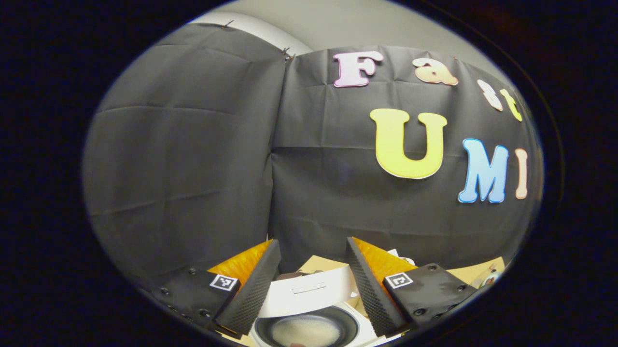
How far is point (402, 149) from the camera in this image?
0.556 m

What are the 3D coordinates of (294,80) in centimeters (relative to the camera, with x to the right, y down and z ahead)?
(-9.6, -67.3, 77.9)

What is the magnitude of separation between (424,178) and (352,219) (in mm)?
389

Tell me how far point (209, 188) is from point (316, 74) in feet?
2.906

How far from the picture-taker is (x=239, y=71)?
1.852ft

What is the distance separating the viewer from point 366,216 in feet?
2.096

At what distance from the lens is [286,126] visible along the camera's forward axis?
788 millimetres

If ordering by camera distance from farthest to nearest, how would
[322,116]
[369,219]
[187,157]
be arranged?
1. [322,116]
2. [369,219]
3. [187,157]

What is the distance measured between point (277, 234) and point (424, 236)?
2.640ft

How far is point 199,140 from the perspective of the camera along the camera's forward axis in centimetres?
50.6

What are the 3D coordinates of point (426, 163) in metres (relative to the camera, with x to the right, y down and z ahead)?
(0.484, -0.058, 0.506)

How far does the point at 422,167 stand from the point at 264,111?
2.707 ft

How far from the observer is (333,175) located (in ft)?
2.289

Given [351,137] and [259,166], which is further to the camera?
[259,166]

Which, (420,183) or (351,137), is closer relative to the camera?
(420,183)

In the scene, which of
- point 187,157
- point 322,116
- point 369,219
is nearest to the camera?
point 187,157

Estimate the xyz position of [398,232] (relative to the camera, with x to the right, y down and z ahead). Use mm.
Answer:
(402, 293, 575)

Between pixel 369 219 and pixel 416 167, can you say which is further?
pixel 369 219

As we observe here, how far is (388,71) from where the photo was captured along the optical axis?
53.5 cm

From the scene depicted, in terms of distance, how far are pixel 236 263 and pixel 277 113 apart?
0.868 metres

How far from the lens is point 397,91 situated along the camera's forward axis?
0.537 meters

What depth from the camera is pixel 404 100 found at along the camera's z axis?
52.7cm

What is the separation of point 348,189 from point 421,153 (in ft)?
1.240
